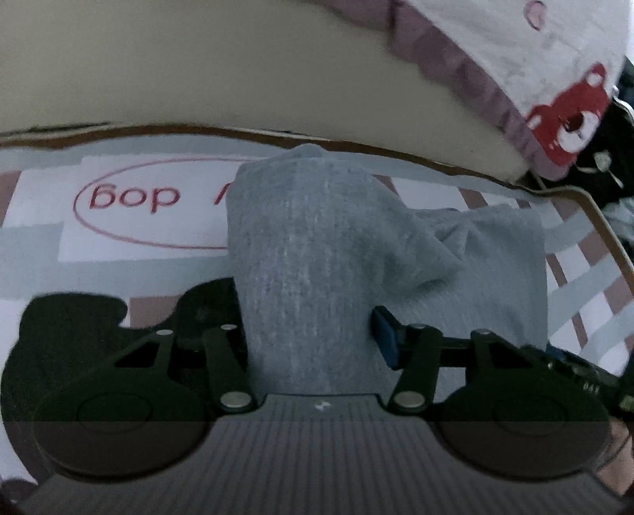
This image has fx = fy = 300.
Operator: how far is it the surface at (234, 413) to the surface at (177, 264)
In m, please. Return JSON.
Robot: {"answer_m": 0.144}
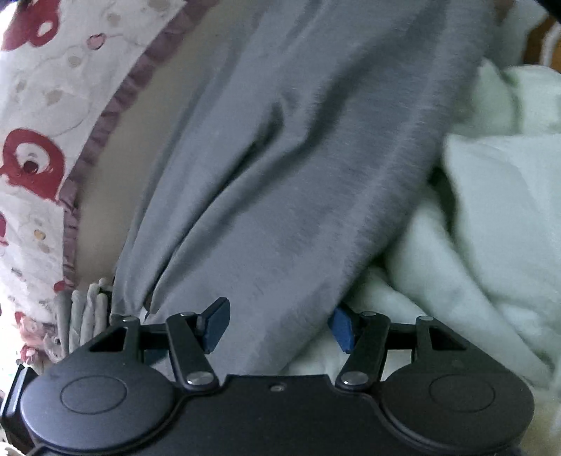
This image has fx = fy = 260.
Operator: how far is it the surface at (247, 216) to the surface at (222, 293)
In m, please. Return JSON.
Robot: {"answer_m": 0.098}
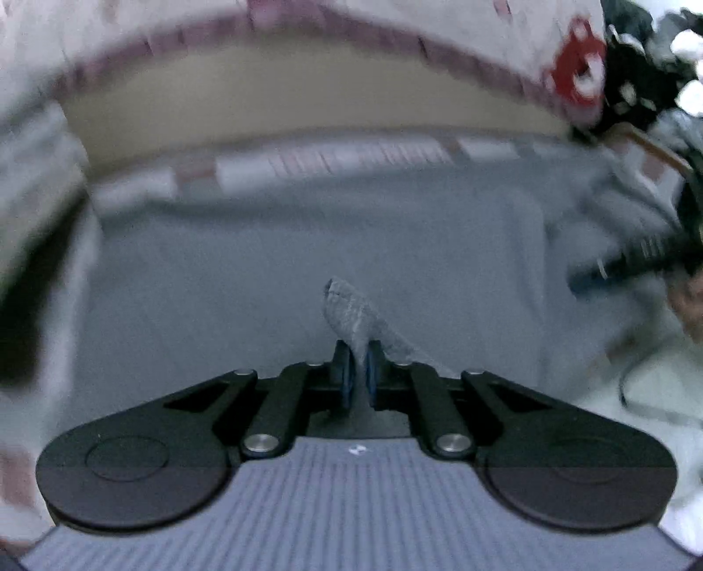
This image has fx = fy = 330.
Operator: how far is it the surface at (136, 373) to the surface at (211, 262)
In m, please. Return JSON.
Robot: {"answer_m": 0.139}
